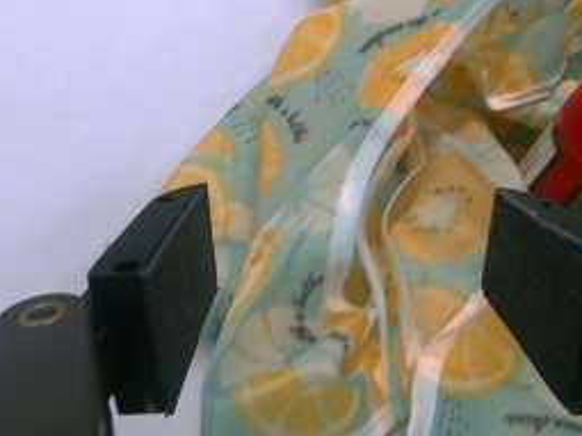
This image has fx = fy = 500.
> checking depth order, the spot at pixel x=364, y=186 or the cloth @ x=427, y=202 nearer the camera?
spot at pixel x=364, y=186
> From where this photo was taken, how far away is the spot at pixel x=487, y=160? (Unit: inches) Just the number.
7.8
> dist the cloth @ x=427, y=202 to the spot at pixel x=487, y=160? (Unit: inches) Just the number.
1.2
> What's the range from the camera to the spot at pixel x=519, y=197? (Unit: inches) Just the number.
3.9
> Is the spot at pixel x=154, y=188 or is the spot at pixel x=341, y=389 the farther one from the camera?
spot at pixel x=154, y=188
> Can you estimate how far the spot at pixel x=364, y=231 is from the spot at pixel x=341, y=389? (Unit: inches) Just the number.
2.0
